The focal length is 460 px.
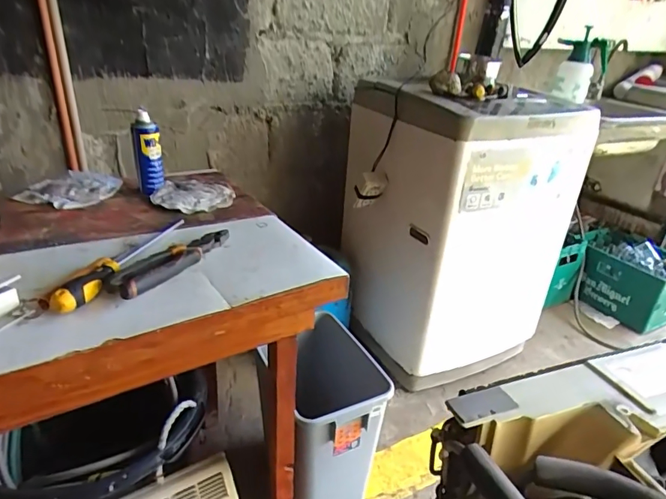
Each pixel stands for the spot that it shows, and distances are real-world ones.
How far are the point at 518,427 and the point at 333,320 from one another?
0.732 meters

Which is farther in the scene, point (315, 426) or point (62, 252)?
point (315, 426)

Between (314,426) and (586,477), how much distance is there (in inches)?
22.36

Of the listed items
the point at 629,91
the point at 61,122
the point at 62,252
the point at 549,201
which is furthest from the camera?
the point at 629,91

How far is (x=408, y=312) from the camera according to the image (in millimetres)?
1435

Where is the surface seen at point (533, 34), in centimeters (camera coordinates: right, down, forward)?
(77.6, -83.2, 178.3)

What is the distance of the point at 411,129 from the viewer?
1.231 meters

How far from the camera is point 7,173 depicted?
47.85 inches

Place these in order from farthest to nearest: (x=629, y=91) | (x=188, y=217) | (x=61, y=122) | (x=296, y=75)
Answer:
(x=629, y=91), (x=296, y=75), (x=61, y=122), (x=188, y=217)

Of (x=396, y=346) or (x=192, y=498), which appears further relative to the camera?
(x=396, y=346)

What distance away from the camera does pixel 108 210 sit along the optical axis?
84.4 centimetres

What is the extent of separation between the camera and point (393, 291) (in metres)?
1.456

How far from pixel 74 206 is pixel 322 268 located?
0.493 meters

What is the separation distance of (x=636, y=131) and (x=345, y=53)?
3.432 ft

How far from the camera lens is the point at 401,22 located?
1.584 metres

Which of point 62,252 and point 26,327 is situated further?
point 62,252

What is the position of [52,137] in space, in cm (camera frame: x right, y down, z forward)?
(-76.2, -30.6, 125.3)

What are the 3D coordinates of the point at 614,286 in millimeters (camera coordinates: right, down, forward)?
(1195, 157, 1961)

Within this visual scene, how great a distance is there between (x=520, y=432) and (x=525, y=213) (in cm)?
100.1

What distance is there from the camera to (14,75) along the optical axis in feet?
3.756

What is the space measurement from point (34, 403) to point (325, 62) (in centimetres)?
134.5

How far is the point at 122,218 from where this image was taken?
826mm

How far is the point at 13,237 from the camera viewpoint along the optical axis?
2.409ft
